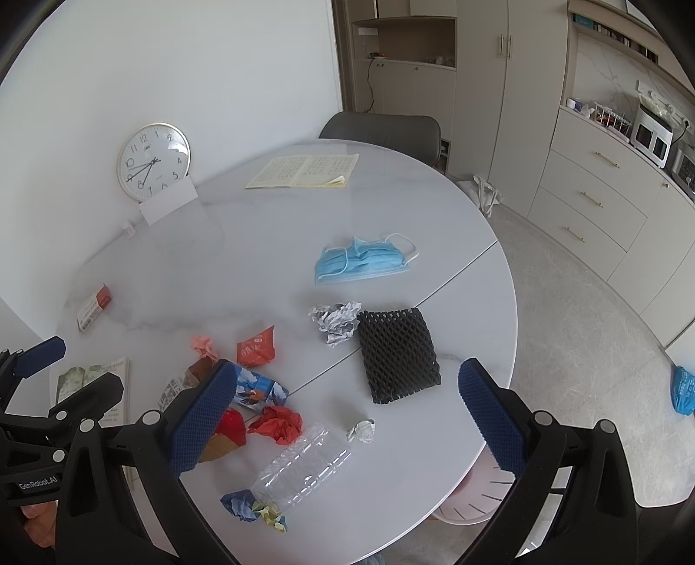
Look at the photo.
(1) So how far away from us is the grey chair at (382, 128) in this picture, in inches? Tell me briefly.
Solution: The grey chair at (382, 128) appears at a camera distance of 33.2 inches.
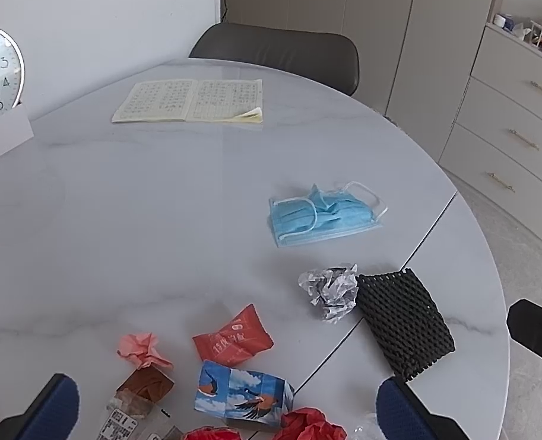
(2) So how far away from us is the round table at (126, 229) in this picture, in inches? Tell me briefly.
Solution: The round table at (126, 229) appears at a camera distance of 18.6 inches.
